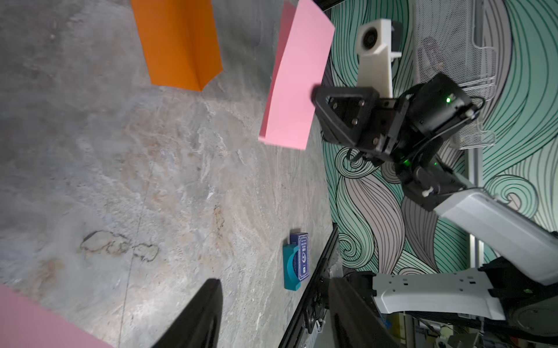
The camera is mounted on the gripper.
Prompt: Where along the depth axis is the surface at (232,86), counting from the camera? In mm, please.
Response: About 293 millimeters.

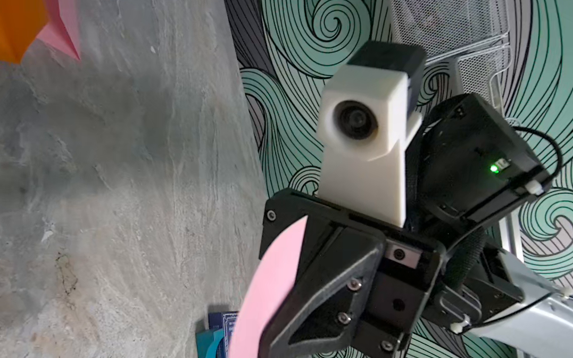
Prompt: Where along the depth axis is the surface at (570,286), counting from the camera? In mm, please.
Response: About 710 millimeters.

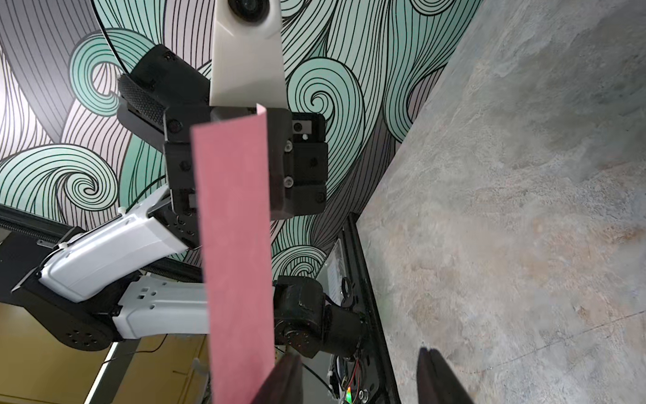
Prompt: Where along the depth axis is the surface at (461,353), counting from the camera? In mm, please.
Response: About 300 millimeters.

